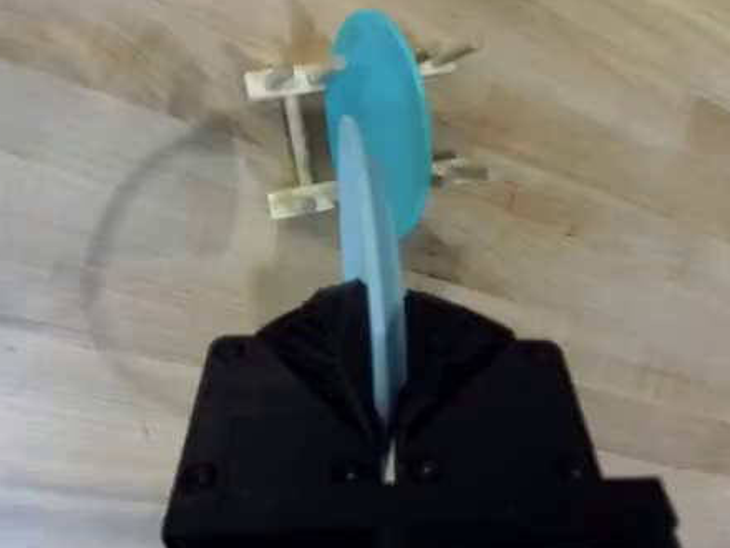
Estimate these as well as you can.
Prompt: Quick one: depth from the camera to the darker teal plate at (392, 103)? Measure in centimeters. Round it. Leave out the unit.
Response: 28

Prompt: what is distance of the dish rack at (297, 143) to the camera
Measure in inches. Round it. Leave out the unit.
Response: 14

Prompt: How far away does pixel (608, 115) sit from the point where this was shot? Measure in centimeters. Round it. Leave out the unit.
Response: 42

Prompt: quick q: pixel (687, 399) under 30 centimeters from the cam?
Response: no

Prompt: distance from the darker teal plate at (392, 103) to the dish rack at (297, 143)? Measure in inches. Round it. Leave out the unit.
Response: 3

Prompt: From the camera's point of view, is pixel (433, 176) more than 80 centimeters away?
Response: no

